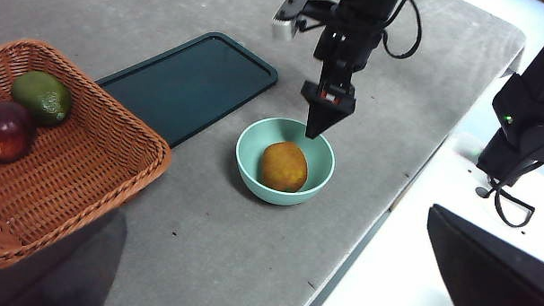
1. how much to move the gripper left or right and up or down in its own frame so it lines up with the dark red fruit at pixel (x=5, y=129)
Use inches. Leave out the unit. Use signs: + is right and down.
[-11.5, 3.6]
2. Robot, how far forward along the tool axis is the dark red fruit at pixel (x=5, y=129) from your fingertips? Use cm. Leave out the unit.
30.1
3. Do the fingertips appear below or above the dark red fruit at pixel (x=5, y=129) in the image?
below
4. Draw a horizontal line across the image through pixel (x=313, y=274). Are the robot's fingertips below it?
no
